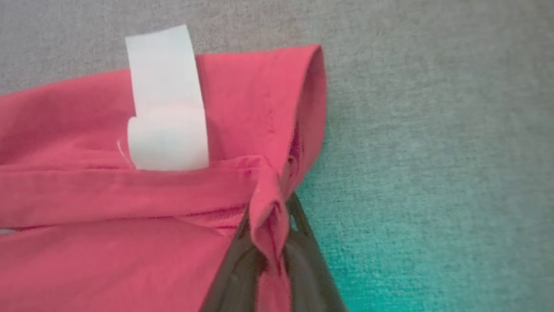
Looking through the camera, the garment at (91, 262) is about 101 mm away.
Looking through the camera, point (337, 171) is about 102 mm away.
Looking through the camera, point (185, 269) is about 97 mm away.
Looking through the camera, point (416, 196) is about 97 mm away.
